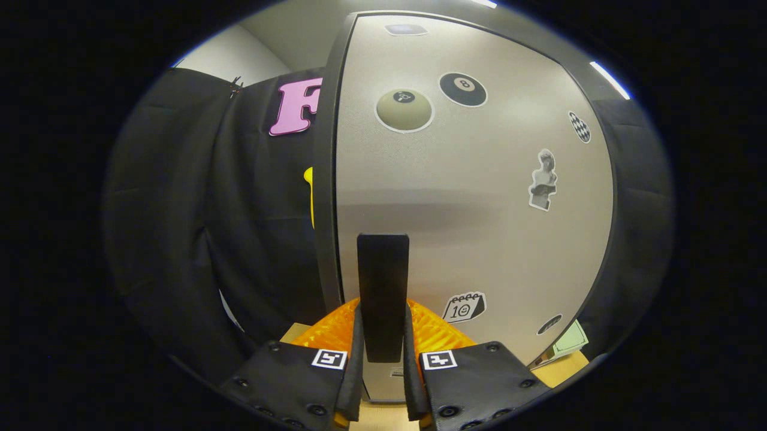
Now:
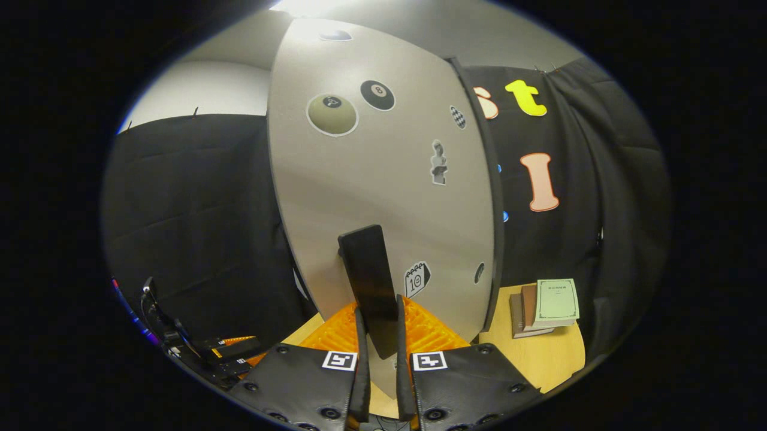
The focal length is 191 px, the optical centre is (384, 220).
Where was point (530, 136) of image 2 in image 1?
hidden
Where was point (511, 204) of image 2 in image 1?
hidden
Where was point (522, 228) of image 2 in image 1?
hidden
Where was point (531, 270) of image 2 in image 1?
hidden
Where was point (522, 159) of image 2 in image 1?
hidden
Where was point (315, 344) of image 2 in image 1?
on the gripper
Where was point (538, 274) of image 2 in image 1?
hidden
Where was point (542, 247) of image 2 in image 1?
hidden
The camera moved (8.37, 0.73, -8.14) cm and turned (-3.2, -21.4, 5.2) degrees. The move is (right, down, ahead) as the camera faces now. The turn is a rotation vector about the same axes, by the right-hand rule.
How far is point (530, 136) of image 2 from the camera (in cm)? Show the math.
Match in image 1: hidden, so can't triangulate
Estimated depth ≈ 55.8 cm
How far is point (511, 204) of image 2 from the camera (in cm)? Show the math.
Match in image 1: hidden, so can't triangulate
Estimated depth ≈ 69.1 cm
